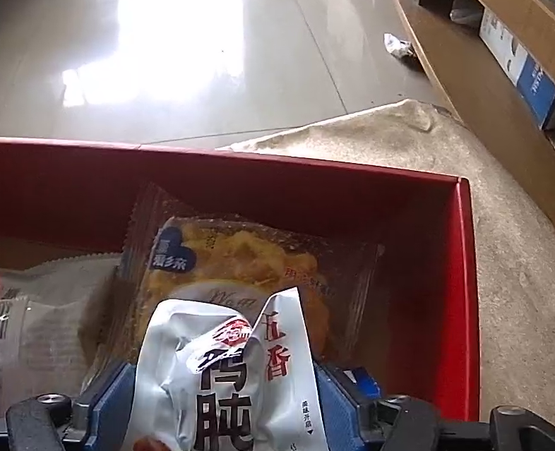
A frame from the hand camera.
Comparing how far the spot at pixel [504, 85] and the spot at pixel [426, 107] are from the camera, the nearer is the spot at pixel [426, 107].
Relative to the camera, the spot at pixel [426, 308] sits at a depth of 215 mm.
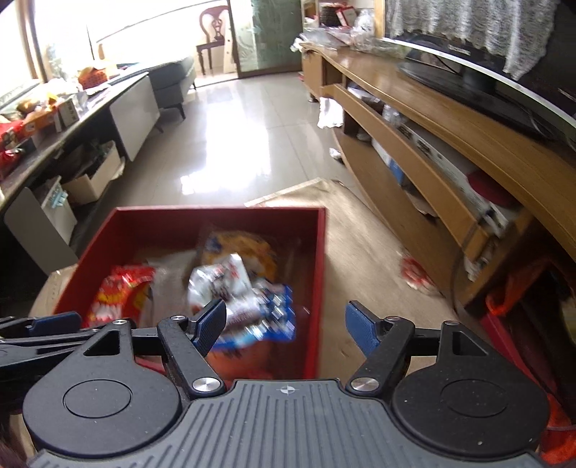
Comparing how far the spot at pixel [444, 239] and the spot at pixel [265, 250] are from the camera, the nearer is the spot at pixel [265, 250].
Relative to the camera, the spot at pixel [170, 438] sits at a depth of 37 mm.
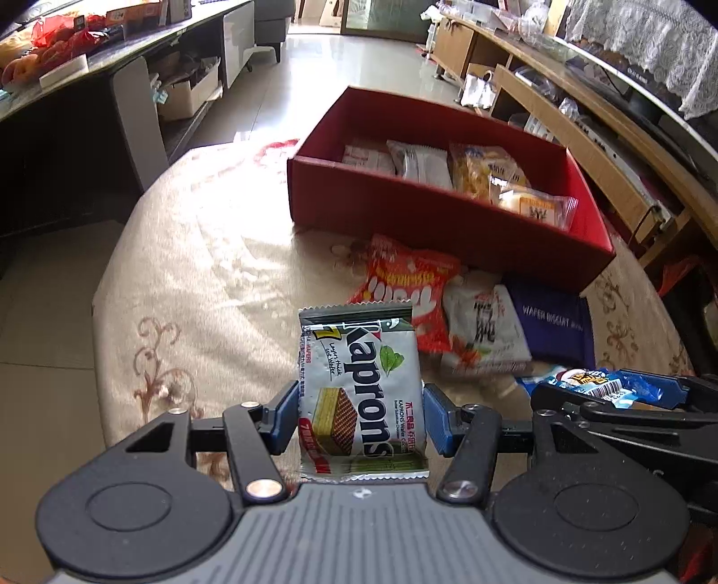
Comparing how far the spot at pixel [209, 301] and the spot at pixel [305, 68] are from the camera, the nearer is the spot at pixel [209, 301].
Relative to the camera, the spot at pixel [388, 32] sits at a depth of 1891 mm.
